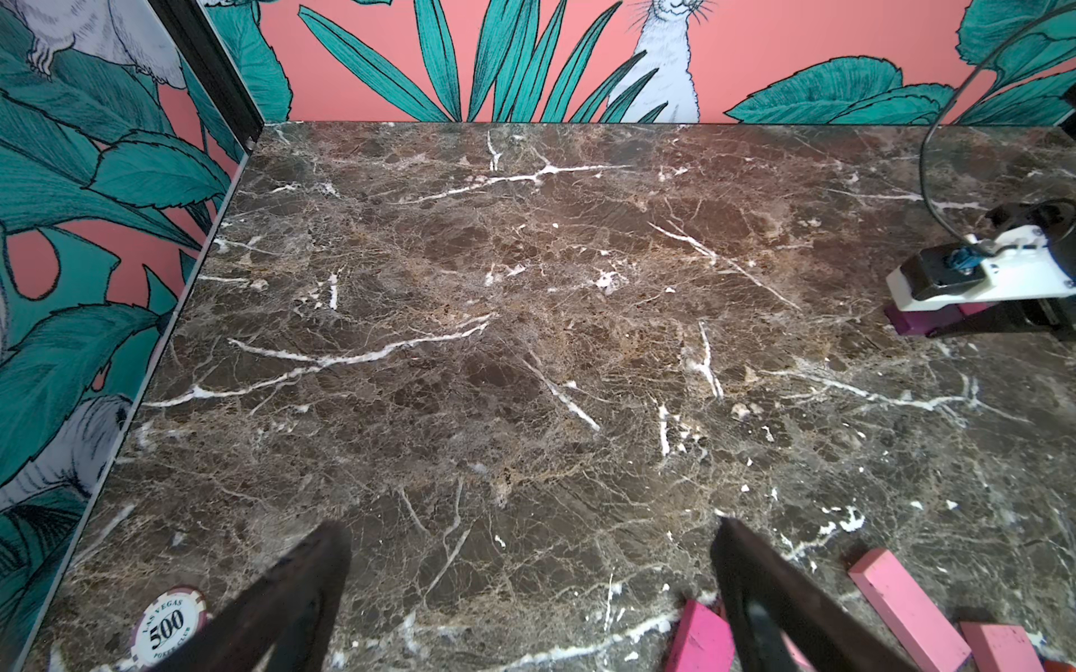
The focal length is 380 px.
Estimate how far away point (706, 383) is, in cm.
33.1
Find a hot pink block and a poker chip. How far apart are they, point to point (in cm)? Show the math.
Hot pink block: at (932, 640), depth ≈ 24.0 cm
Poker chip: at (177, 614), depth ≈ 23.7 cm
Gap across the image ≈ 47.8 cm
Depth gap = 24.0 - 23.7 = 0.3 cm
Total distance = √(gap across the image² + depth gap²) = √(47.8² + 0.3²) = 47.8 cm
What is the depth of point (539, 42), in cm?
45.9
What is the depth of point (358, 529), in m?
0.27
